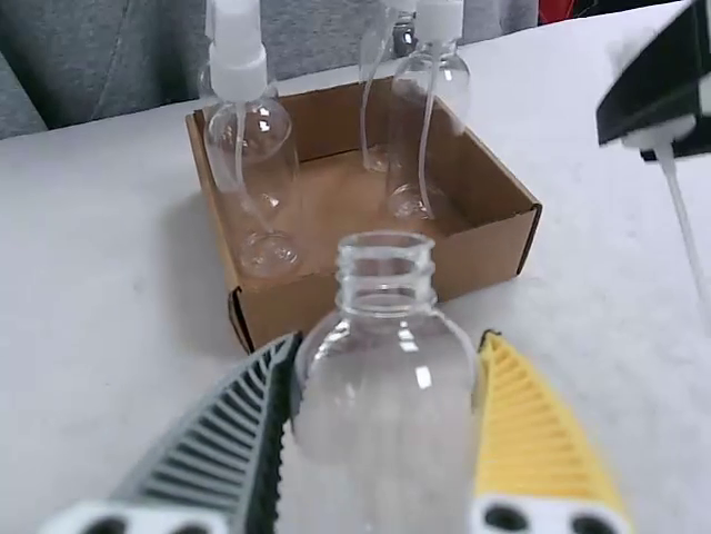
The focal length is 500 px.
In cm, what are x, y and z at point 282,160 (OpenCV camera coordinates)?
(-3.9, -5.7, 26.5)

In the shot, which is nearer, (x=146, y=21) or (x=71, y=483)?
(x=71, y=483)

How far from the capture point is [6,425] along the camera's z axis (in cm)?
24.9

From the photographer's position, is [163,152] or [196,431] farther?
[163,152]

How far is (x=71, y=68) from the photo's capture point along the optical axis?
434 millimetres

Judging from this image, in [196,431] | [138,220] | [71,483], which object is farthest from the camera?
[138,220]

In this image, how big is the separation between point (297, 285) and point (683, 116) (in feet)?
0.556

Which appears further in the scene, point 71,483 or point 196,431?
point 71,483

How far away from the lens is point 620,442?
9.00 inches

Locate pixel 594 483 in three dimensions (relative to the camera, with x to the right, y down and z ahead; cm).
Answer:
(3.8, 3.5, 8.1)

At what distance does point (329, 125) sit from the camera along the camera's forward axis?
1.257ft

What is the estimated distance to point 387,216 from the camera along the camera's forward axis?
13.98 inches

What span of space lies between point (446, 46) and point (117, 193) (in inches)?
10.45

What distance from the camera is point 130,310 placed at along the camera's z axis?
30.0 centimetres

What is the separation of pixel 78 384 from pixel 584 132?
398 mm

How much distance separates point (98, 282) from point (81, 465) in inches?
4.92

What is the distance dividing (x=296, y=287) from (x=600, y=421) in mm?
158

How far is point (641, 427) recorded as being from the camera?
0.232 metres

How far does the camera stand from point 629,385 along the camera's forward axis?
24.6 centimetres

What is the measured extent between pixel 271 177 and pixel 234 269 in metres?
0.055

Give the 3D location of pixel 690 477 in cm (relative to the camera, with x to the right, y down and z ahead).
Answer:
(14.3, 9.0, 21.5)

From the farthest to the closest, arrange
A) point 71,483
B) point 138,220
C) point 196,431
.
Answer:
point 138,220 > point 71,483 > point 196,431

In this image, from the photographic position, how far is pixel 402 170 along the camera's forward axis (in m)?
0.334
